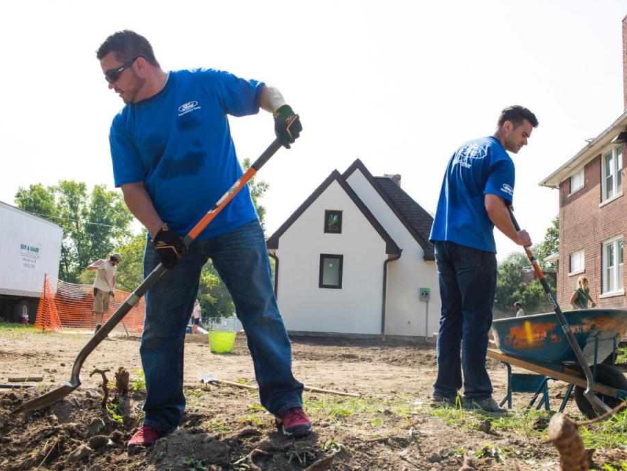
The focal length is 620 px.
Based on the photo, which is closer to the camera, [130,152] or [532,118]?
[130,152]

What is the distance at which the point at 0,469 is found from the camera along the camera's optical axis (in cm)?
297

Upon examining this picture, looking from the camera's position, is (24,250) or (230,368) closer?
(230,368)

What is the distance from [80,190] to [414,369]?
75.7m

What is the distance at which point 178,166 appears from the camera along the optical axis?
10.5ft

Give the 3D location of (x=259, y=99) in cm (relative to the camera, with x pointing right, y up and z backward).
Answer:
(-29, 73, -335)

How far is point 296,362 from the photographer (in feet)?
33.5

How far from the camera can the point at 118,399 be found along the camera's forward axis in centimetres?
399

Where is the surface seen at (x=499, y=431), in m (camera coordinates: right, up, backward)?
(0.99, -1.04, -3.30)

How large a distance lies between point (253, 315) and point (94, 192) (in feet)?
266

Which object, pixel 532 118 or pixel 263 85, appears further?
pixel 532 118

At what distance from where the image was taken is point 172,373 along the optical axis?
11.0ft

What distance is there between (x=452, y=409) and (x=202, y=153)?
6.99 ft

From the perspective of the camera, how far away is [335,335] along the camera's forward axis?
22.6m

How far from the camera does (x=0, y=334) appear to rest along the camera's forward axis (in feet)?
40.7

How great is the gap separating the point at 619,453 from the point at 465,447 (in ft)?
2.19

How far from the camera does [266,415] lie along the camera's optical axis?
346cm

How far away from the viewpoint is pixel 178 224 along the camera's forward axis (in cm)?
332

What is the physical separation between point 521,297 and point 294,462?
59.5 metres

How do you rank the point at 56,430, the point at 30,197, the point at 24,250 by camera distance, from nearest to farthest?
the point at 56,430, the point at 24,250, the point at 30,197

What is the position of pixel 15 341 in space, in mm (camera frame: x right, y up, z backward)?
(-5022, -1785, -10639)

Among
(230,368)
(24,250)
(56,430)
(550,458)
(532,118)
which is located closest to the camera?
(550,458)

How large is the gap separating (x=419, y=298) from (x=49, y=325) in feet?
43.4
